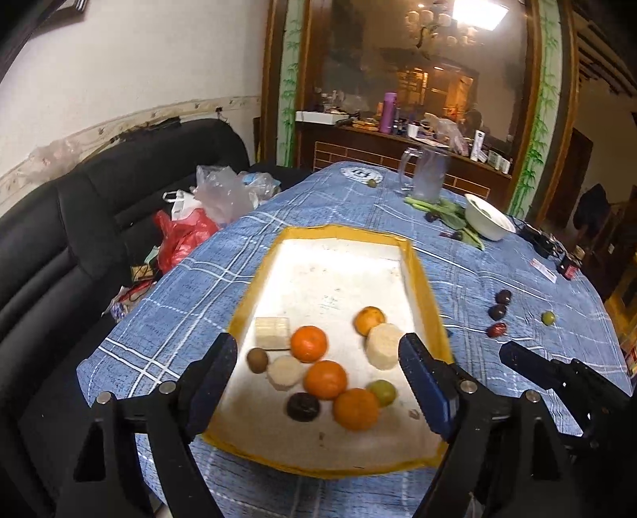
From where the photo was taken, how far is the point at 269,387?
191 millimetres

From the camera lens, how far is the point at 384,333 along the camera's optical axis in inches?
8.64

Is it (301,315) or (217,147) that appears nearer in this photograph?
(301,315)

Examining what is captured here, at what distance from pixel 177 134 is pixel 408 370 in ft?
3.961

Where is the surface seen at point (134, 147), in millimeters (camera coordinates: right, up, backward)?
(-734, 459, -711)

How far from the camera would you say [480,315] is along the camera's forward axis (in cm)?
28.6

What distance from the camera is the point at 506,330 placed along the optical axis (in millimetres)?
246

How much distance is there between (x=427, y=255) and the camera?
37.2 cm

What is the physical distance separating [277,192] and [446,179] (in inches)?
32.52

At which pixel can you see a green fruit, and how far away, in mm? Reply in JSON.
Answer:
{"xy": [382, 392], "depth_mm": 180}

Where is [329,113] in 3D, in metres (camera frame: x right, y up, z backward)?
(0.060, 0.790, -1.172)

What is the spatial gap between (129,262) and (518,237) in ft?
3.951

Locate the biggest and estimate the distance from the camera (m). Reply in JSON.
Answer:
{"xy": [384, 346], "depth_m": 0.210}

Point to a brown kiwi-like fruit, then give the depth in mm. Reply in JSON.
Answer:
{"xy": [257, 360], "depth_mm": 195}

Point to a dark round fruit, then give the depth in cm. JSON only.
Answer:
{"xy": [303, 406], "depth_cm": 16.3}

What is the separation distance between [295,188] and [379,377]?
44.7cm

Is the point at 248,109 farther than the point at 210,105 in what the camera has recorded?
Yes

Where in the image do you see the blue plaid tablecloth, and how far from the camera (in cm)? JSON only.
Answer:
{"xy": [500, 272], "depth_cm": 37.2}

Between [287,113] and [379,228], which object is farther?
[287,113]

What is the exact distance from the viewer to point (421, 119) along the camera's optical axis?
43.97 inches

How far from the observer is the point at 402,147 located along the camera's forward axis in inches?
42.97

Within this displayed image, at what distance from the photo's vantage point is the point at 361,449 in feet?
0.497
